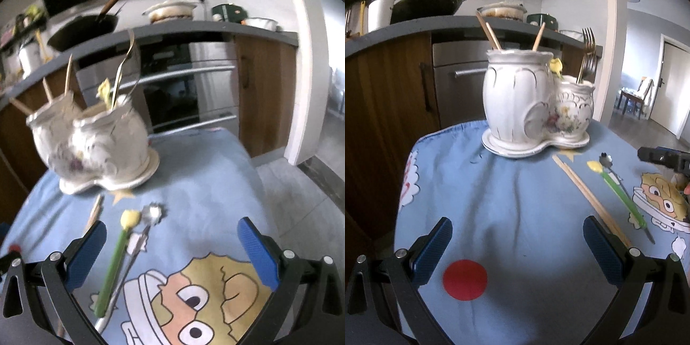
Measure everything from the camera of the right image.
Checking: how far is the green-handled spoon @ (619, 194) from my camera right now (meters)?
around 0.196m

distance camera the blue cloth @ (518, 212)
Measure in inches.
around 6.6in

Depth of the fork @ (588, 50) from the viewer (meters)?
around 0.206m

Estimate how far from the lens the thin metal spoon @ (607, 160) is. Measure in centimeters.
around 24.5cm

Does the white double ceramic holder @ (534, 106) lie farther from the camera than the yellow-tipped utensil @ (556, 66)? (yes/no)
no

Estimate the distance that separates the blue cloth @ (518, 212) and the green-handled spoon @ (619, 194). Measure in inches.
around 5.7in

